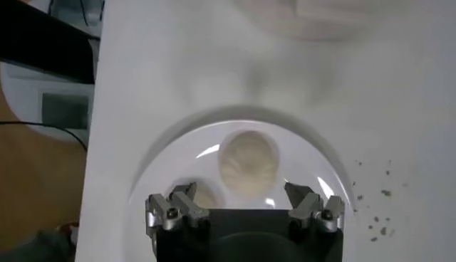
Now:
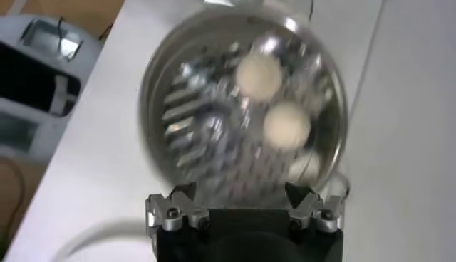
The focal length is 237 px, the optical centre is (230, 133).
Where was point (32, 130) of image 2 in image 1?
[84, 105]
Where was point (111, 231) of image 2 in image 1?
[196, 124]
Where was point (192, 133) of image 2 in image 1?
out of view
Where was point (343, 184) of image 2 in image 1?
out of view
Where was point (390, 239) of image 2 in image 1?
out of view
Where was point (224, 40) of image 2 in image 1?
out of view
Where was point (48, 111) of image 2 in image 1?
[92, 81]
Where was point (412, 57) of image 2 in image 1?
out of view
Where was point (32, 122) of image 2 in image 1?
[82, 97]
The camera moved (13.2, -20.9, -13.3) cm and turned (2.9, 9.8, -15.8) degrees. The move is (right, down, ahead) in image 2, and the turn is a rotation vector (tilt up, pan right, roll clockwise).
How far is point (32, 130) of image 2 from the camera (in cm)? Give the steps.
Match in image 1: (84, 105)
Lens distortion: small
Without the rotation = (84, 105) rotated by (-2.9, -9.8, 15.8) degrees = (37, 65)
Disparity in y = 65 - 130 = -65 px
Pixels from centre = 65 - 133 = -68 px
Depth = (focal length * move down - pixels from centre * move ahead) / disparity = (237 * (-20.9) - (-68) * (-13.3)) / (-65) = (-4953.3 - 904.4) / (-65) = -5857.7 / (-65) = 90.1 cm
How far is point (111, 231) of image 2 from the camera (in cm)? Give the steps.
Match in image 1: (196, 124)
Lens distortion: small
Without the rotation = (196, 124) rotated by (-2.9, -9.8, 15.8) degrees = (156, 121)
Disparity in y = 121 - 231 = -110 px
Pixels from centre = 121 - 133 = -12 px
Depth = (focal length * move down - pixels from centre * move ahead) / disparity = (237 * (-20.9) - (-12) * (-13.3)) / (-110) = (-4953.3 - 159.6) / (-110) = -5112.9 / (-110) = 46.5 cm
